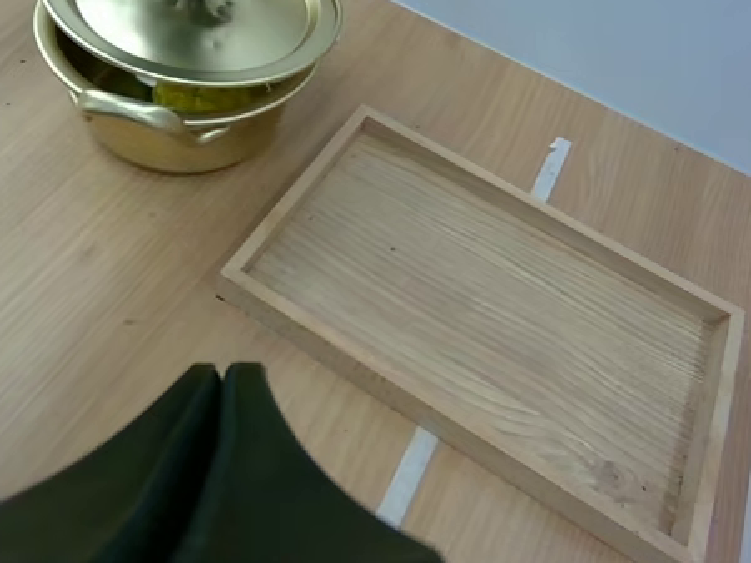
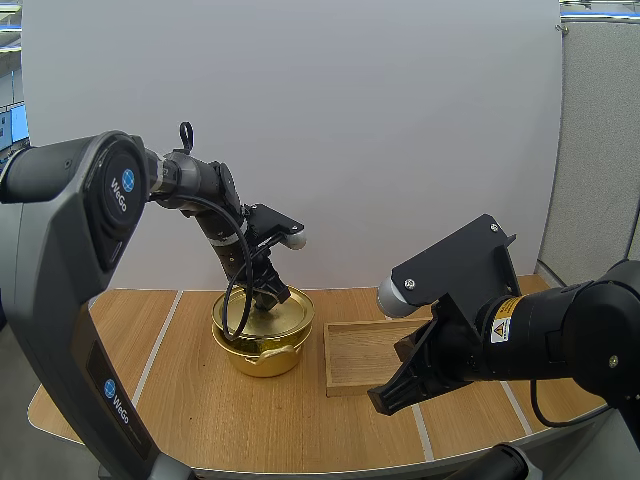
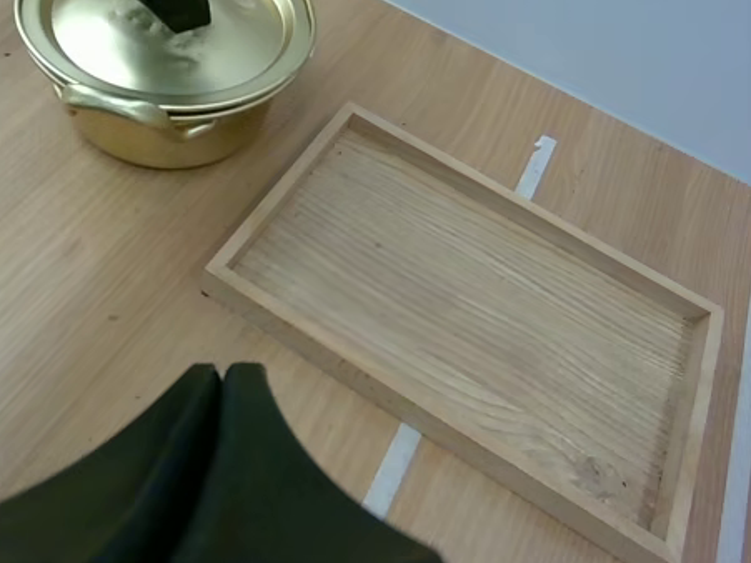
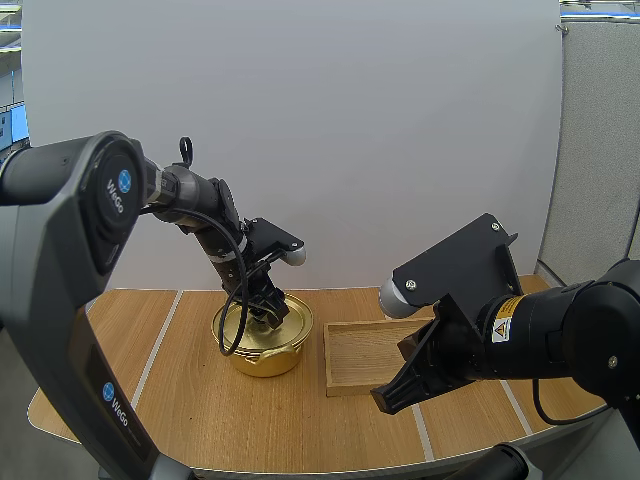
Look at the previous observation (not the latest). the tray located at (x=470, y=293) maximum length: 26.3 centimetres.
